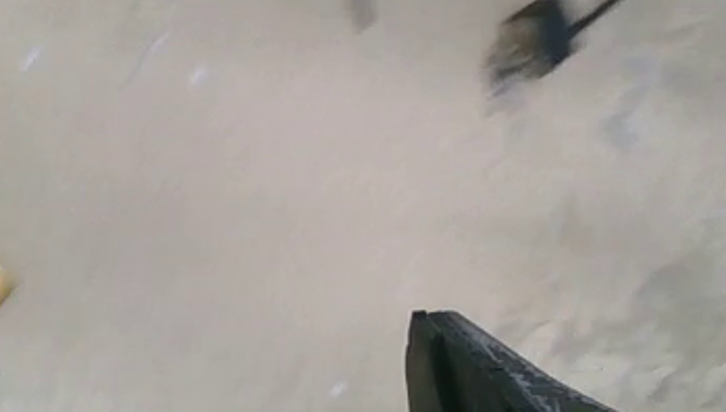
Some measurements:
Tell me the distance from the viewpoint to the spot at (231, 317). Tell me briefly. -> 394 mm from the camera.
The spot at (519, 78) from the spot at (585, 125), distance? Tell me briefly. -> roughly 60 mm
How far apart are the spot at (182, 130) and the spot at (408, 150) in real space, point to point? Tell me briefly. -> ~123 mm
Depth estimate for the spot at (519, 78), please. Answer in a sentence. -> That's 482 mm.
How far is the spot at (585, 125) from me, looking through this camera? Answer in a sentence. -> Its depth is about 518 mm.
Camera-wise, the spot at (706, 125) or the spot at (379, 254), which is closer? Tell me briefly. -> The spot at (379, 254), by the look of it.
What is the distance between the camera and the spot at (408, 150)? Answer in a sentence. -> The depth is 444 mm.
